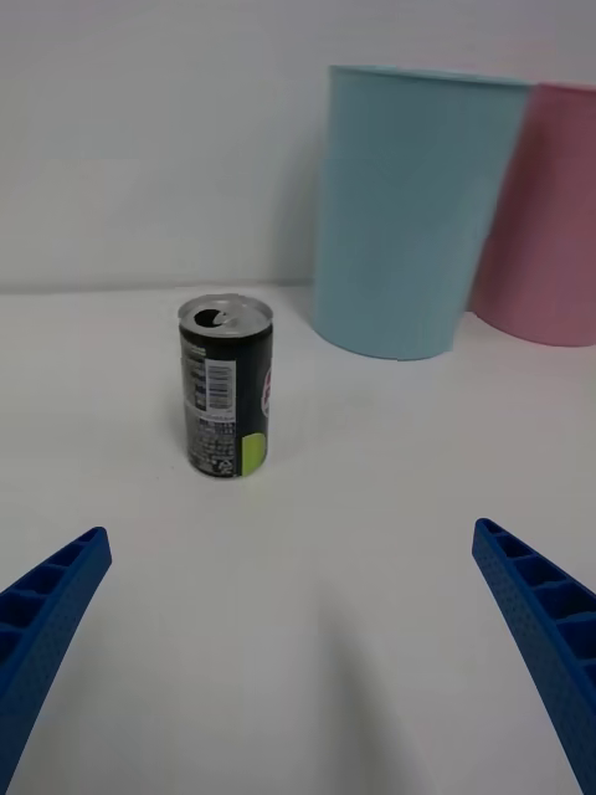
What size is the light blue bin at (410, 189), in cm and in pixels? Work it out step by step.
True size ≈ 21.8 cm
Opposite edges: (406, 358), (430, 73)
Apparent size = √((430 − 406)² + (358 − 73)²) = 286 px
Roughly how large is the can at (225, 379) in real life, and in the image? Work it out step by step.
True size ≈ 11.1 cm
Opposite edges: (225, 295), (225, 477)
Apparent size = 477 − 295 = 182 px
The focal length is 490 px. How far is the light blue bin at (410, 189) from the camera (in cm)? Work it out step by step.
Distance from the camera = focal length × true size / apparent size = 490 × 21.8 / 286 = 37.3 cm
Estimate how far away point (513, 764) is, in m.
0.183
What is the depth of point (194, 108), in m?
0.456
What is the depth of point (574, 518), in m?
0.292
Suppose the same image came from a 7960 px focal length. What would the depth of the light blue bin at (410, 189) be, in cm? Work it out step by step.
Distance from the camera = focal length × true size / apparent size = 7960 × 21.8 / 286 = 606.7 cm
